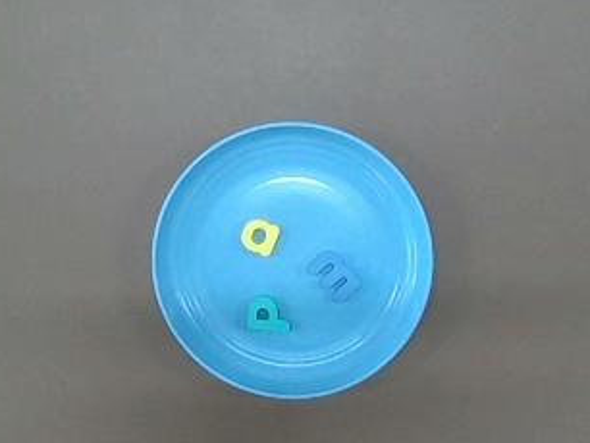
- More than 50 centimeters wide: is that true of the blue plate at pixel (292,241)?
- No.
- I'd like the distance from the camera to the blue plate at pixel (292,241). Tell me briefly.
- Maybe 54.7 centimeters.
